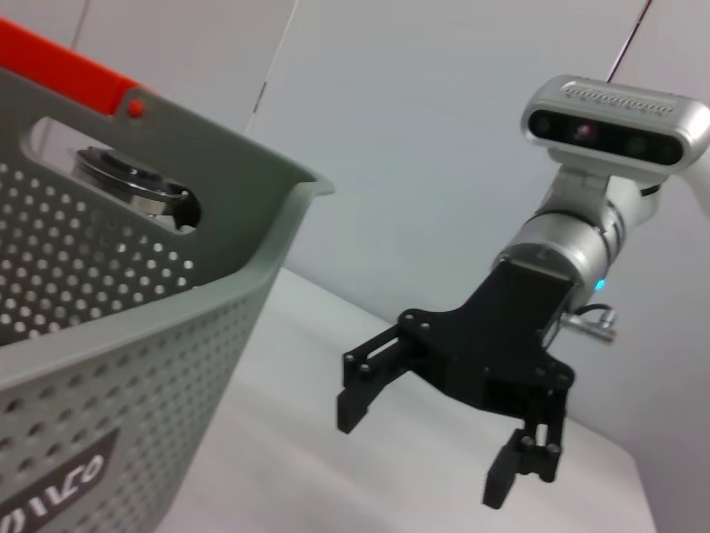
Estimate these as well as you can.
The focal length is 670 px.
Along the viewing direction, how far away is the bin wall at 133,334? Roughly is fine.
Approx. 17 centimetres.
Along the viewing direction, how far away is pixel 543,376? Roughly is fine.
Approx. 32 centimetres.
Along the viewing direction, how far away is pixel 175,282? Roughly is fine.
Approx. 36 centimetres.
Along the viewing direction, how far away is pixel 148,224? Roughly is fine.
Approx. 36 centimetres.
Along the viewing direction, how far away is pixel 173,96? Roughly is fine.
Approx. 90 centimetres.
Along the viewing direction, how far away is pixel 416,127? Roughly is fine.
Approx. 83 centimetres.
